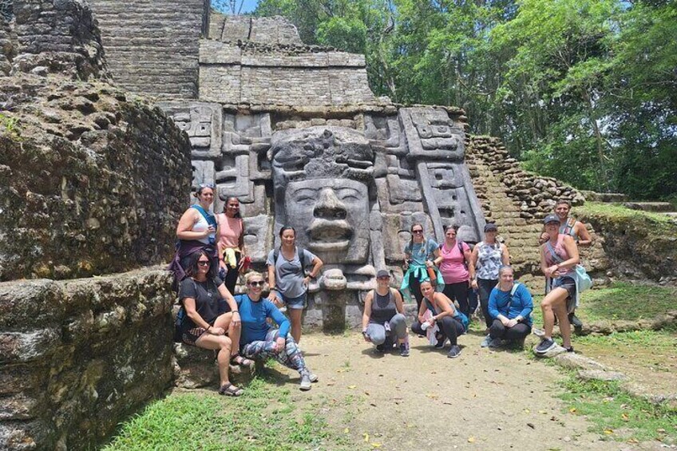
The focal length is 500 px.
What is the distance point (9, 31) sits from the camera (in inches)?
245

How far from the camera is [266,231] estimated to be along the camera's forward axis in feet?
24.6

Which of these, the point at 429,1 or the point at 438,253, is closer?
the point at 438,253

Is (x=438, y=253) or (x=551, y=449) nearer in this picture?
(x=551, y=449)

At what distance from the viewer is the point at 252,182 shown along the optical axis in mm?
8039

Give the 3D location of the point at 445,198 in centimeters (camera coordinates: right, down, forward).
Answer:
(176, -45, 827)

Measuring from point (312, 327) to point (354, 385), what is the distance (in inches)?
90.6

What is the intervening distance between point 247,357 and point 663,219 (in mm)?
8701

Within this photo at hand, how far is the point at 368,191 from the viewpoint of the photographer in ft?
25.5

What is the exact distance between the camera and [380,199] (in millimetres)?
8086

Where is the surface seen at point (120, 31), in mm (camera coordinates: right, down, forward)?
(-6770, -6037, 15562)

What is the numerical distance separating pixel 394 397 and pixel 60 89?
13.1 feet

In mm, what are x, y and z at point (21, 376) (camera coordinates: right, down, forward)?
(-1492, 709, 2352)

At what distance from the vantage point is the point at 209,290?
4.17 metres

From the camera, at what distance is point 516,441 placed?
3.28m

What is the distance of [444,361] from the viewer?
5211mm

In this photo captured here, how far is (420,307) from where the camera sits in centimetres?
586

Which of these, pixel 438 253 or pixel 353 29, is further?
pixel 353 29

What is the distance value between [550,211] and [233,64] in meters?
11.1

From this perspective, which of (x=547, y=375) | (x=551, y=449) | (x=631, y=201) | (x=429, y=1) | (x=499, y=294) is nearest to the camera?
(x=551, y=449)

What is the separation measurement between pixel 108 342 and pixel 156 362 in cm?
74

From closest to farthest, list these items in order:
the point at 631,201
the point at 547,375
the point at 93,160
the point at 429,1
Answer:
the point at 93,160 < the point at 547,375 < the point at 631,201 < the point at 429,1

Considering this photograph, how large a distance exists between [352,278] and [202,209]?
304 cm
